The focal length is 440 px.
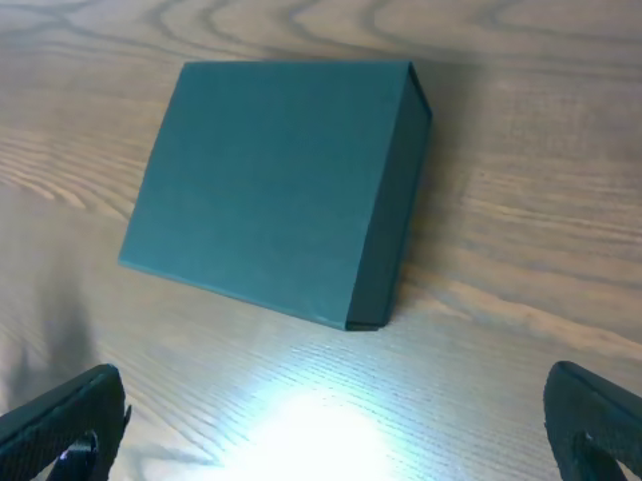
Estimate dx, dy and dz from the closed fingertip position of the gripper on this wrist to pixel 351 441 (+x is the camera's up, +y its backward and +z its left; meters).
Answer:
(-0.121, -0.239, -0.022)

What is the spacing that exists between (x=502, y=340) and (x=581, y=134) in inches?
6.24

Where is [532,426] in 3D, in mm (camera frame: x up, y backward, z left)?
(-124, -285, -141)

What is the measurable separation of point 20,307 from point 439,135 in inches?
20.62

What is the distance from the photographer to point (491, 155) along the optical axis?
0.33 m

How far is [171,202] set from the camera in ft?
1.12

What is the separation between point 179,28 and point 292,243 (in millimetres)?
365

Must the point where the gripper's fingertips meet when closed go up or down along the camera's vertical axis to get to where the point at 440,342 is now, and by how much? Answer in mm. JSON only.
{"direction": "down", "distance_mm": 41}

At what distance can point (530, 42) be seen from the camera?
0.34 metres

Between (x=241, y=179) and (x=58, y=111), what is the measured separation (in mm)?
413

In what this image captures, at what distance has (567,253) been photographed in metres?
0.30

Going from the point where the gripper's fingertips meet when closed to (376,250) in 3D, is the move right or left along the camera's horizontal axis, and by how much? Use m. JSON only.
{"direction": "right", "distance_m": 0.036}

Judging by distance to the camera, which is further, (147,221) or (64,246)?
(64,246)

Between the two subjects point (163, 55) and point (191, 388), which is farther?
point (163, 55)

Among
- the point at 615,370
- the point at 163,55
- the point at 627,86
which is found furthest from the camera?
the point at 163,55

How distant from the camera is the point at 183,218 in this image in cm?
33.2

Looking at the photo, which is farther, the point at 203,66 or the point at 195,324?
the point at 195,324

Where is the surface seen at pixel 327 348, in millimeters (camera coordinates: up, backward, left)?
(-88, -357, -5)

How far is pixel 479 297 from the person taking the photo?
12.41 inches

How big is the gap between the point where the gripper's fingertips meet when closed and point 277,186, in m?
0.22

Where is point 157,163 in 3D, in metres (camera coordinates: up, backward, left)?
(0.063, -0.357, 0.134)

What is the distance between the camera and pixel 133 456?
418mm

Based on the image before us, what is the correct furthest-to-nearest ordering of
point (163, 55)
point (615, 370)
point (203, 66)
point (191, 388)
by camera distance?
1. point (163, 55)
2. point (191, 388)
3. point (203, 66)
4. point (615, 370)

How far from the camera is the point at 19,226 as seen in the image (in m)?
0.56

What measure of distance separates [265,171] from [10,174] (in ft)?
1.58

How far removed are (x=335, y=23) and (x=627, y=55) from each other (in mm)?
248

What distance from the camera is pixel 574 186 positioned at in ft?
0.99
